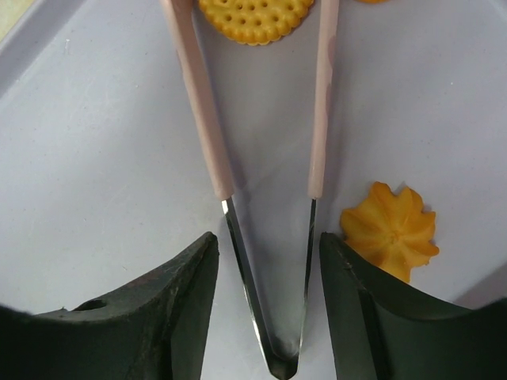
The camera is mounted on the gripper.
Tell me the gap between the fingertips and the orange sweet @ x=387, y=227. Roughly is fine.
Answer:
2 inches
